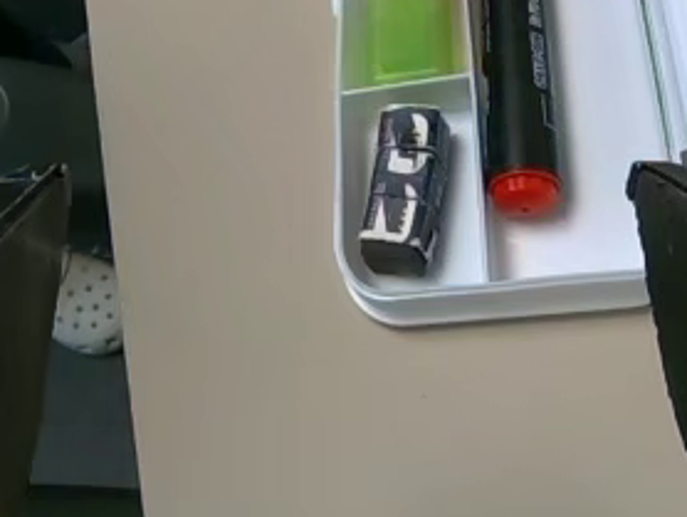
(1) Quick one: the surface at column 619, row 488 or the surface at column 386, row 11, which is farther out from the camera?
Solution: The surface at column 386, row 11
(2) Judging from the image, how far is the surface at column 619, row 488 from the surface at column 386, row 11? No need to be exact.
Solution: About 0.14 meters
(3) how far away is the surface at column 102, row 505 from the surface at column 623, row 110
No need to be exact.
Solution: About 0.30 meters
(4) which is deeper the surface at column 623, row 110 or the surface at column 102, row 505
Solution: The surface at column 102, row 505
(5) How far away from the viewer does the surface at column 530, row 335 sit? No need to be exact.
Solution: About 0.24 meters
